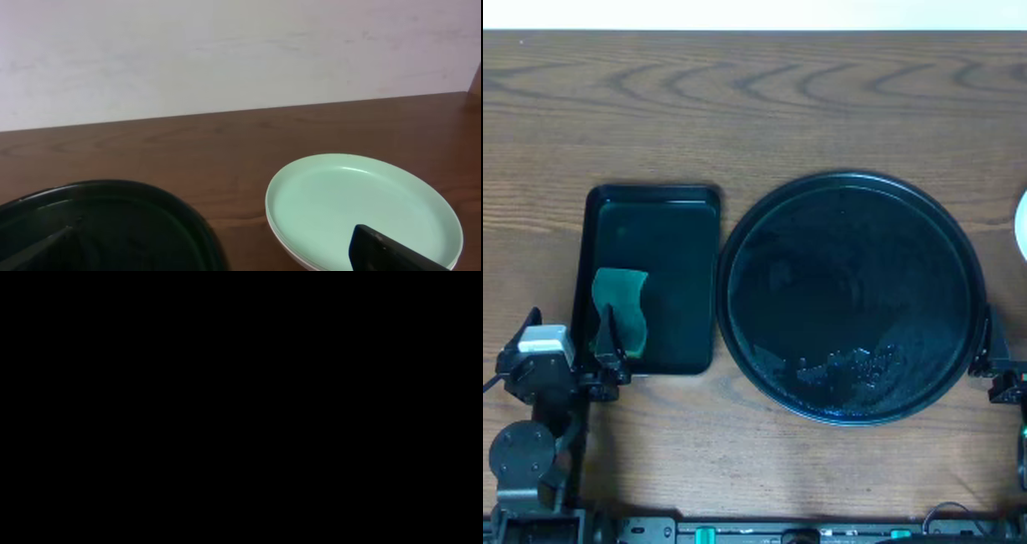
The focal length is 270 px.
Q: How much farther forward along the tool axis is the tray at x=113, y=235 than the fingertips? Use a full sentence.
A: The approach depth from the fingertips to the tray at x=113, y=235 is about 18.0 centimetres.
Q: How much farther forward along the tool axis is the top plate at x=363, y=205 than the fingertips? Use a full sentence.
A: The approach depth from the fingertips to the top plate at x=363, y=205 is about 19.5 centimetres.
Q: am i left of the top plate at x=363, y=205
Answer yes or no.
A: yes
Q: For the next grasp on the tray at x=113, y=235, shift left or shift right? Use a full sentence.
A: Relative to the end effector, the tray at x=113, y=235 falls on the left.
